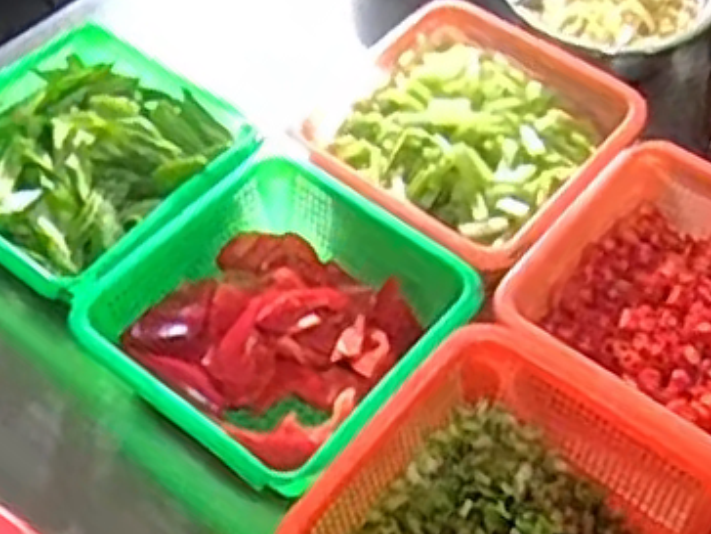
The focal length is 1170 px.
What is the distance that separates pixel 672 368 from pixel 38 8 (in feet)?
4.78

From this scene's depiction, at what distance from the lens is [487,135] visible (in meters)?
0.70

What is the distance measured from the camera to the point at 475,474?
2.001ft

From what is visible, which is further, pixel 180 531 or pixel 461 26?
pixel 461 26

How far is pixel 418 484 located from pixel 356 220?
0.16 m

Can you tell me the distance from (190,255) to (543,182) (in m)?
0.21

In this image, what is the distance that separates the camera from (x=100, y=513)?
0.63 meters

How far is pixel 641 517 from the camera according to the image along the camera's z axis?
2.021ft

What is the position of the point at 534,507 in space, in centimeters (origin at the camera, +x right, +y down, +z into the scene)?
(9.2, 12.3, 60.1)

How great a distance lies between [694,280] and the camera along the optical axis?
67.9 centimetres

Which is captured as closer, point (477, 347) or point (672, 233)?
point (477, 347)

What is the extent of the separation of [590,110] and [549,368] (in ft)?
0.67

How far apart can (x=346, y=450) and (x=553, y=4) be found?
380 mm

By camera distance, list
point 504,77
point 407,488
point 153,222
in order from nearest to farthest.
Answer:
point 407,488, point 153,222, point 504,77

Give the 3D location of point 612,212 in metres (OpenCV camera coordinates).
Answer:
(0.162, -0.034, 0.728)

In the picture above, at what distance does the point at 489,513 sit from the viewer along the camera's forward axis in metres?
0.60

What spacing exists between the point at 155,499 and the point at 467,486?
17.2cm

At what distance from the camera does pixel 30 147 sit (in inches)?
28.59

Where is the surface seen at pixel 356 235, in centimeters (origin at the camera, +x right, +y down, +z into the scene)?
(0.1, -1.9, 69.3)

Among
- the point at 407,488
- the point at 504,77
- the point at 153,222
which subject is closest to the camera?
the point at 407,488

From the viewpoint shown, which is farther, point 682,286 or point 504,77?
point 504,77

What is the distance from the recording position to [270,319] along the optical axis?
0.67m

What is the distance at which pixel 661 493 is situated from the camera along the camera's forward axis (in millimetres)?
640
